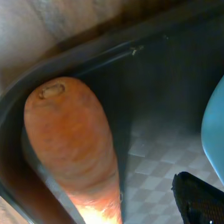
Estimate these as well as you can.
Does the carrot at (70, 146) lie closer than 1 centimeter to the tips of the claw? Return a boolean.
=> false
